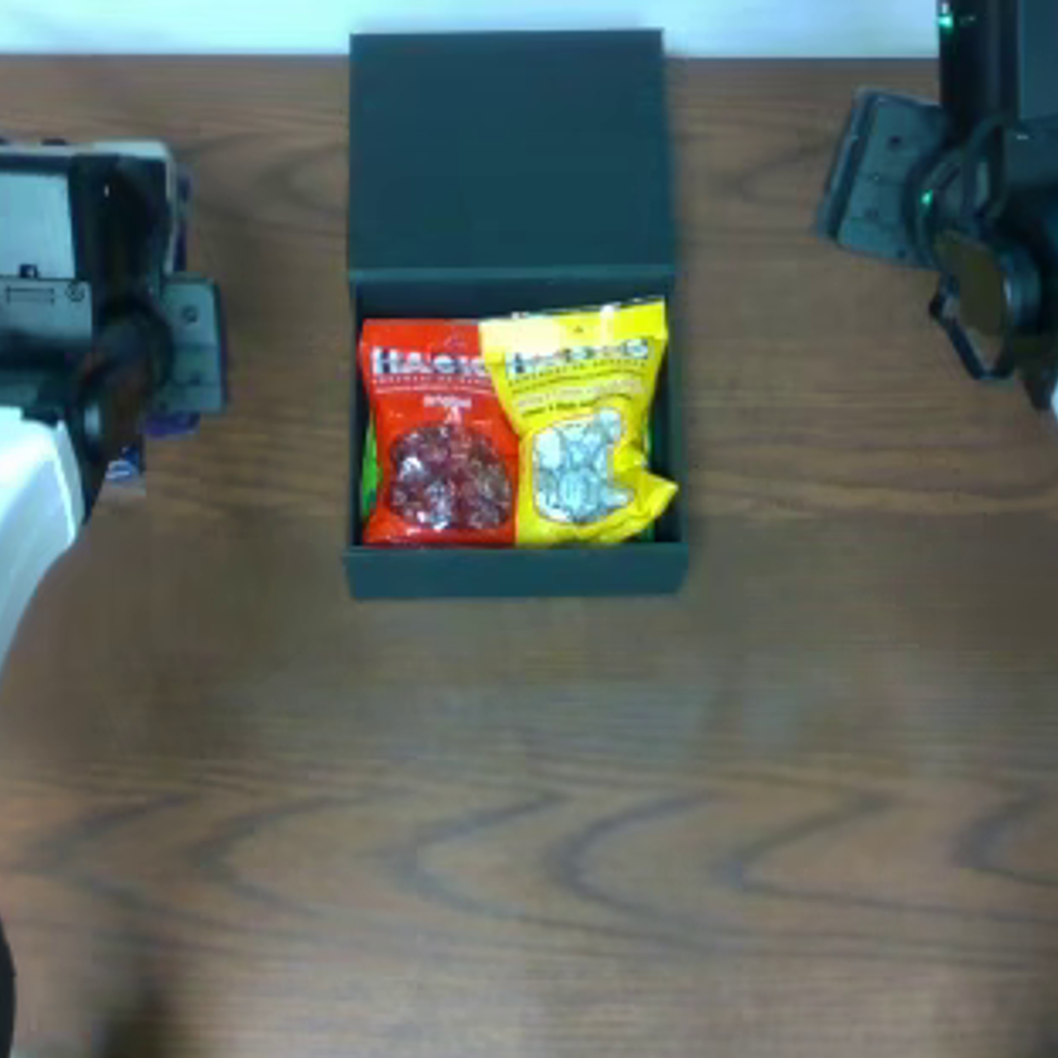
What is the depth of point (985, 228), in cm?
55.4
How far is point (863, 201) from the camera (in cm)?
68.6
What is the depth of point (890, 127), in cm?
67.3
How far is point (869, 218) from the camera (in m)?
0.689
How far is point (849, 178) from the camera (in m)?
0.701
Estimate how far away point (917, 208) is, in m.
0.662
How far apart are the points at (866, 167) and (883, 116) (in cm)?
2.2
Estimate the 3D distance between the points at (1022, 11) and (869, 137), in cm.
13.9
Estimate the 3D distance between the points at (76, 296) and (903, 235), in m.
0.361
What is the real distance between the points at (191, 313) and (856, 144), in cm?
32.9
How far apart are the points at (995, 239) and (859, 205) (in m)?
0.152
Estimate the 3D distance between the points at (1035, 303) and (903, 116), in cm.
18.1
